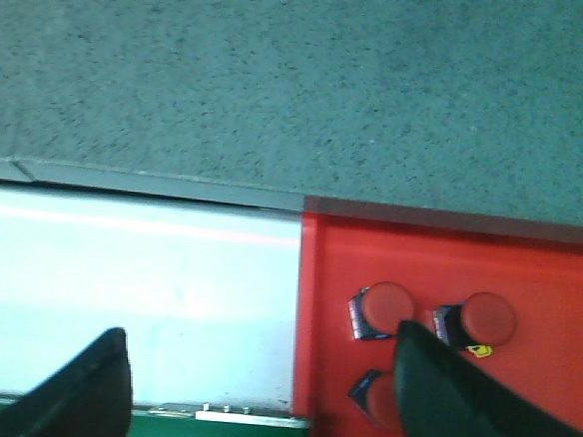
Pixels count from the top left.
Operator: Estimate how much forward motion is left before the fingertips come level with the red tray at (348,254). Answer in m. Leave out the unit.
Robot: 0.302
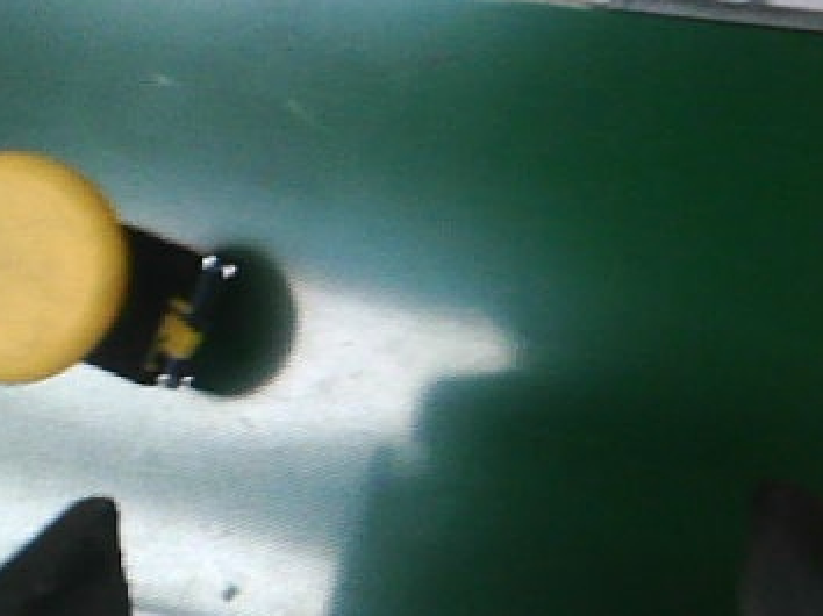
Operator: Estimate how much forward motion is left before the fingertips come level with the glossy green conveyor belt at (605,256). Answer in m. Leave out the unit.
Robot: 0.137
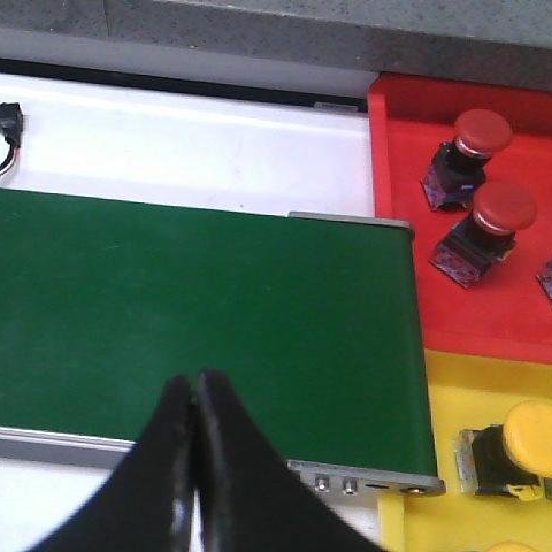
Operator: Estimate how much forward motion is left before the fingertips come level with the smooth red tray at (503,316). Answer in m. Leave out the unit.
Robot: 0.263
